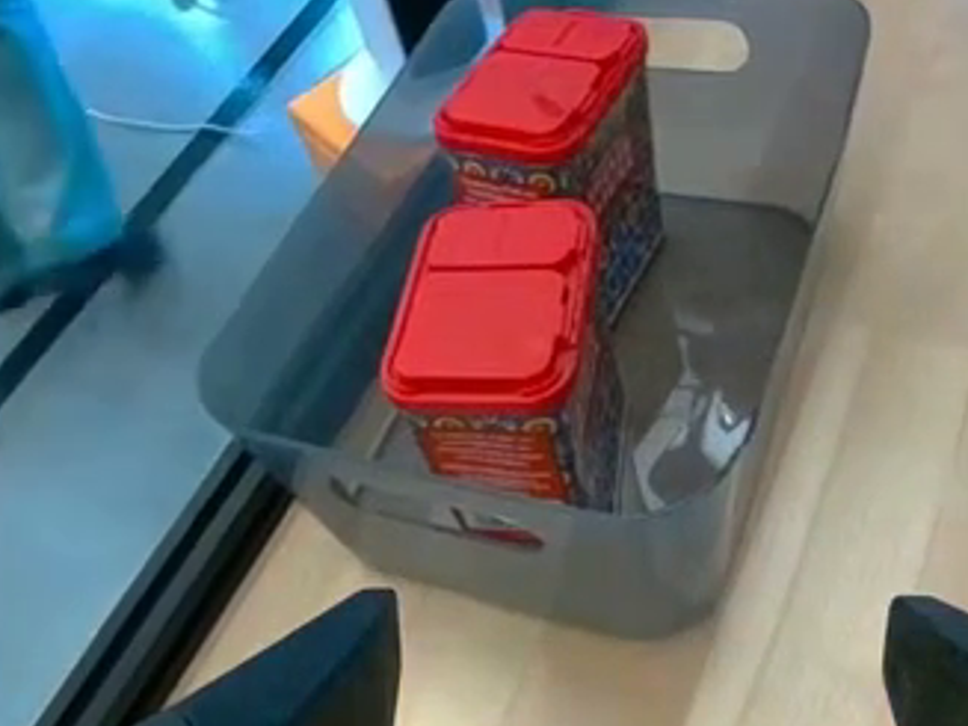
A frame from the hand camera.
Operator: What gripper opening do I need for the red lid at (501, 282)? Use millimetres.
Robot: 47 mm
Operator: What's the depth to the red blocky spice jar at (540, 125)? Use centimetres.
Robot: 26.8 cm
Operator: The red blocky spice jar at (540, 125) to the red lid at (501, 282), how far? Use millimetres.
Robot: 60 mm
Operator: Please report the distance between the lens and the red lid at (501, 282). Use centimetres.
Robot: 23.8 cm
